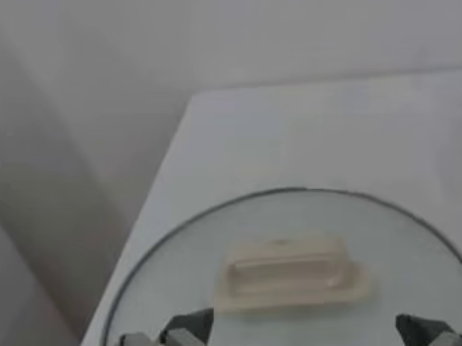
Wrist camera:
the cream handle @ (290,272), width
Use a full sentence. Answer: A gripper closing on the cream handle @ (290,272) needs an opening of about 4.7 centimetres.
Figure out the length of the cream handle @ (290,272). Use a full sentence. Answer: The span of the cream handle @ (290,272) along its longest direction is 10.3 centimetres.
